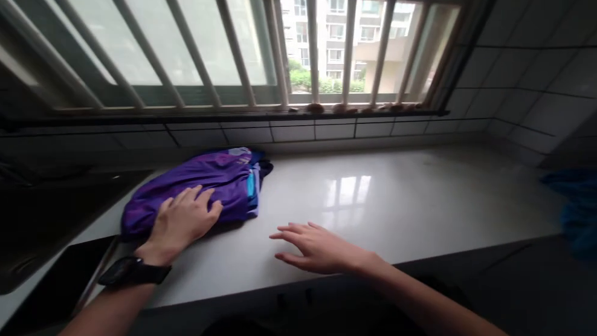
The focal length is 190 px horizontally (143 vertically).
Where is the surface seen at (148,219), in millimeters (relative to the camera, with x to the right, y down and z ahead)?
(-282, 132, 435)

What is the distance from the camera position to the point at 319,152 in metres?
0.72

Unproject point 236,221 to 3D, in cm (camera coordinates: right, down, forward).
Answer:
(-12.8, 15.0, 44.4)

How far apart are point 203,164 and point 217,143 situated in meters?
0.19

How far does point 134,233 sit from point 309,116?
1.798ft

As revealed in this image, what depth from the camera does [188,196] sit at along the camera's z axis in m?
0.41

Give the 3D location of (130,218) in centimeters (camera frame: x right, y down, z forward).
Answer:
(-30.9, 12.5, 43.2)

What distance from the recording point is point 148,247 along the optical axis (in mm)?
319

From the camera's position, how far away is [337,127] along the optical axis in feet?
2.20

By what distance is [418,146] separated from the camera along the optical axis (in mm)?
676

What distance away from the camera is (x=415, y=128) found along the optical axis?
0.67 m

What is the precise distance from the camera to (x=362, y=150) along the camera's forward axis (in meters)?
0.70

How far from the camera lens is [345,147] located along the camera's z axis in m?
0.71

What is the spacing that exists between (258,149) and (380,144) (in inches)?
18.03

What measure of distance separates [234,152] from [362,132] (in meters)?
0.45

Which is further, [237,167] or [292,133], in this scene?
[292,133]

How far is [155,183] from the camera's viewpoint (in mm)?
487

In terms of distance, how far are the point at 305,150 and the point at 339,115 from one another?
20.6 cm

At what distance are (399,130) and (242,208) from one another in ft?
2.10
